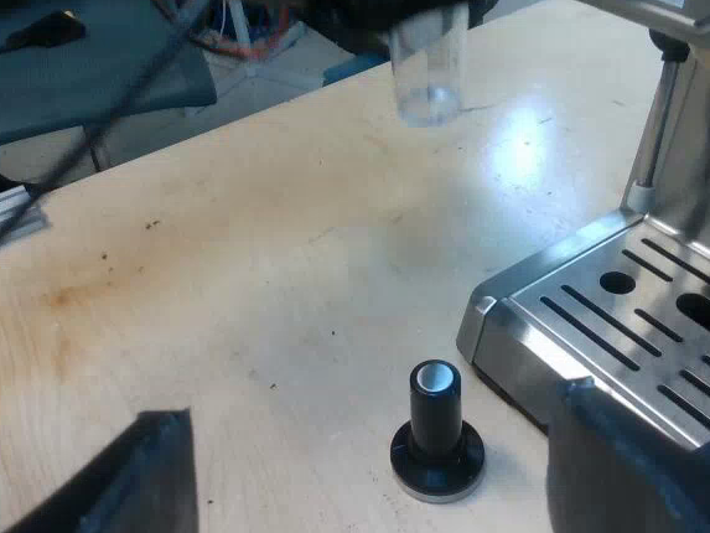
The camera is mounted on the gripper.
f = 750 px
[INFO] depth at the thin metal wand at 666,105: 395mm
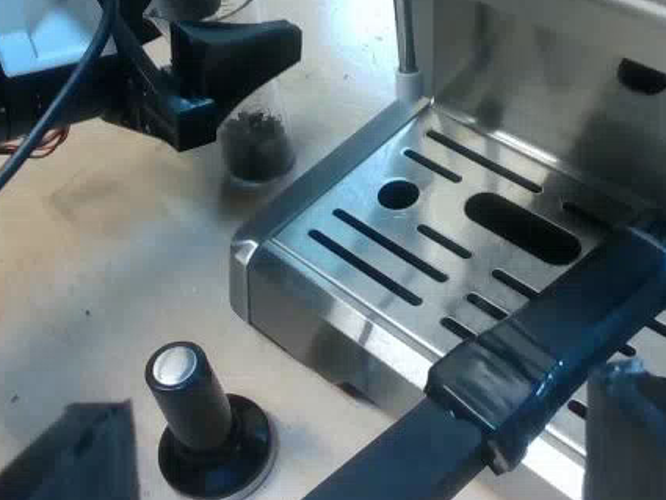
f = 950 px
[INFO] depth at the black-knobbed tamper at 206,433: 389mm
